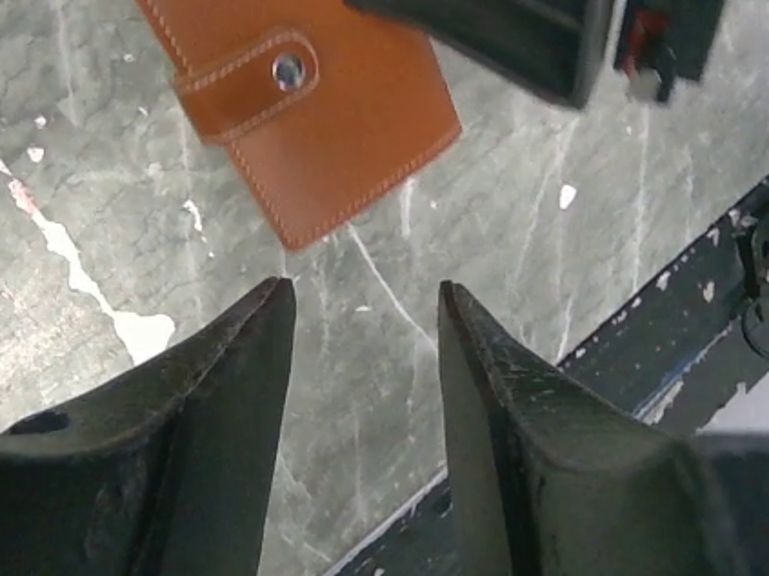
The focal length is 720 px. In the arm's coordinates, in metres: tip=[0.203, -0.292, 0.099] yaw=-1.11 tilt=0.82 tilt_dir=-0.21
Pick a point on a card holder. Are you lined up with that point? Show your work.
Card holder: at (277, 24)
Spot straight below the gripper: (238, 208)
Gap right in the picture ≈ 0.009 m
Gap up in the picture ≈ 0.056 m
Picture right, in the arm's axes = (cos(yaw), sin(yaw)) = (cos(-1.11), sin(-1.11)) = (0.445, -0.896)
Picture up, in the arm's axes = (-sin(yaw), cos(yaw)) = (0.896, 0.445)
Move = gap right × picture right + gap up × picture up = 0.009 × (0.445, -0.896) + 0.056 × (0.896, 0.445) = (0.054, 0.017) m
New position = tip + move = (0.203, -0.292) + (0.054, 0.017) = (0.257, -0.275) m
Length of the move = √(0.054² + 0.017²) = 0.057 m
Lined up (within 0.02 m)? 0.057 ≥ 0.02, so no
